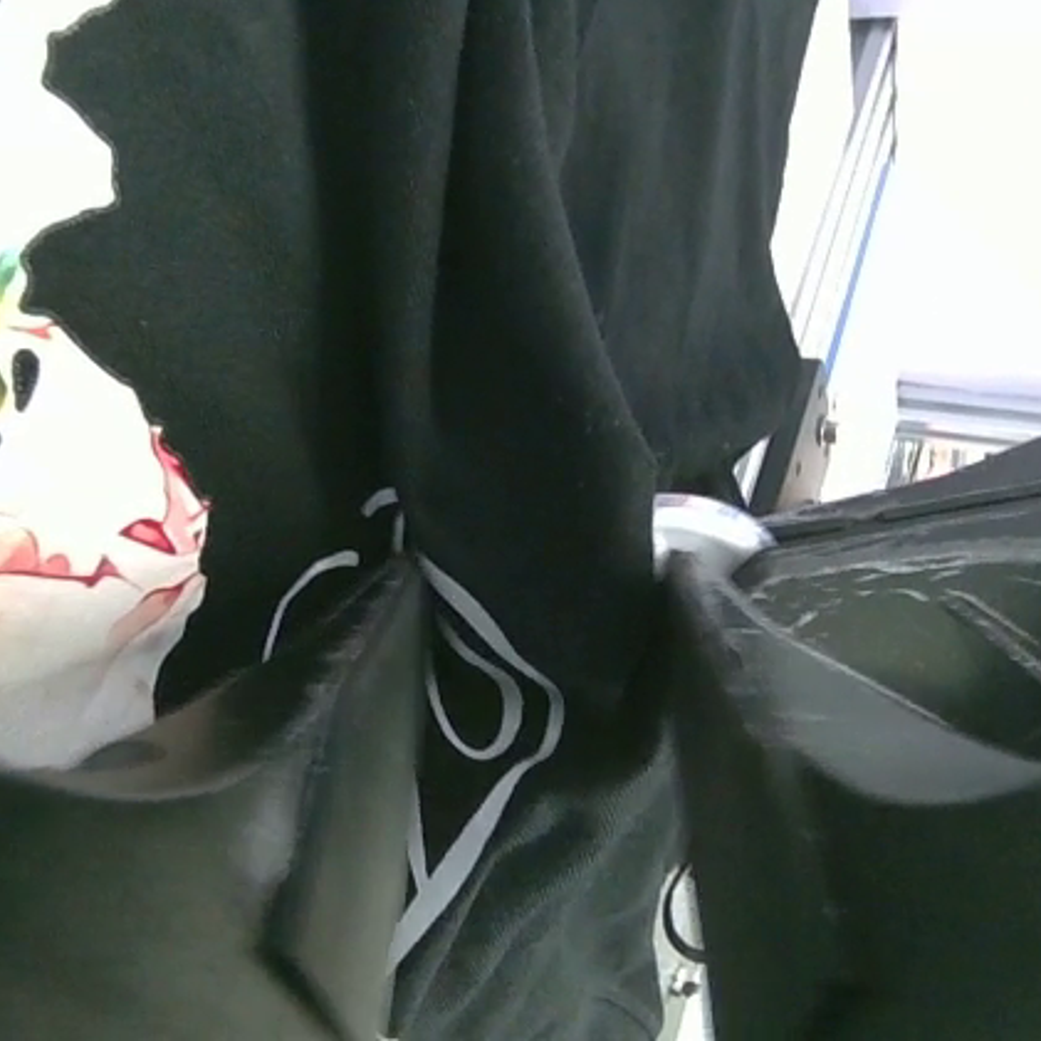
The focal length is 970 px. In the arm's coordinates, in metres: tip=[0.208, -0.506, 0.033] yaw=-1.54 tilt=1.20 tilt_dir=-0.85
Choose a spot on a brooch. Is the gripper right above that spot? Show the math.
Brooch: pixel (710, 525)
Spot straight below the gripper: (437, 552)
Gap right in the picture ≈ 0.011 m
Gap up in the picture ≈ 0.007 m
Picture right, in the arm's axes = (cos(yaw), sin(yaw)) = (cos(-1.54), sin(-1.54)) = (0.031, -1.000)
Picture up, in the arm's axes = (-sin(yaw), cos(yaw)) = (1.000, 0.031)
Move = gap right × picture right + gap up × picture up = 0.011 × (0.031, -1.000) + 0.007 × (1.000, 0.031) = (0.007, -0.011) m
Goal = tip + move = (0.208, -0.506) + (0.007, -0.011) = (0.215, -0.517) m
Distance to move = √(0.007² + (-0.011)²) = 0.013 m
Lined up (within 0.02 m)? 0.013 < 0.02, so yes
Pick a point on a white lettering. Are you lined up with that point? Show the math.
White lettering: pixel (473, 698)
Spot straight below the gripper: (437, 552)
Gap right in the picture ≈ -0.015 m, ignoring height (the point only appears right of the landing spot because of the viewpoint)
Gap up in the picture ≈ -0.017 m
Picture right, in the arm's axes = (cos(yaw), sin(yaw)) = (cos(-1.54), sin(-1.54)) = (0.031, -1.000)
Picture up, in the arm's axes = (-sin(yaw), cos(yaw)) = (1.000, 0.031)
Move = gap right × picture right + gap up × picture up = -0.015 × (0.031, -1.000) + (-0.017) × (1.000, 0.031) = (-0.017, 0.014) m
Goal = tip + move = (0.208, -0.506) + (-0.017, 0.014) = (0.191, -0.492) m
Distance to move = √((-0.017)² + 0.014²) = 0.022 m
Lined up (within 0.02 m)? 0.022 ≥ 0.02, so no
